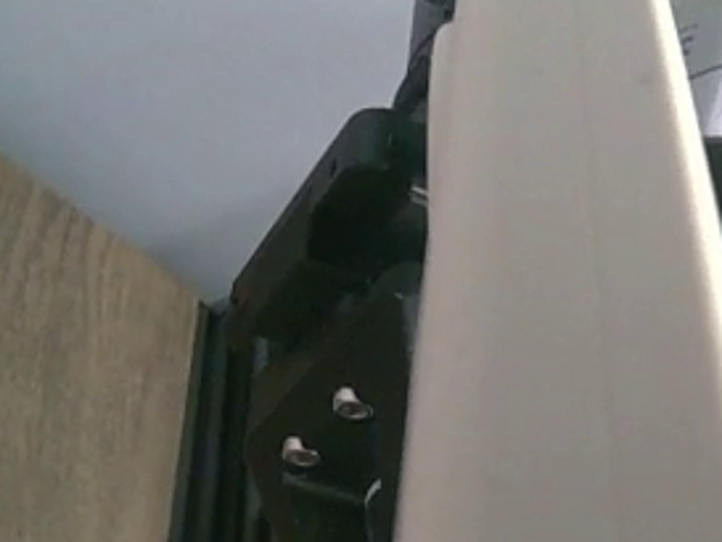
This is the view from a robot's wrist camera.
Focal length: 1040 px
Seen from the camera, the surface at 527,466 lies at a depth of 5.6 centimetres.
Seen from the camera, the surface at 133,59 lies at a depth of 67.1 centimetres.
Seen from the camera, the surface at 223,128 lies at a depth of 69.6 centimetres.
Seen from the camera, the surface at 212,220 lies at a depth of 72.9 centimetres.
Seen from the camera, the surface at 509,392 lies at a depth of 6.0 centimetres.
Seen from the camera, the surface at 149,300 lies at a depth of 65.3 centimetres.
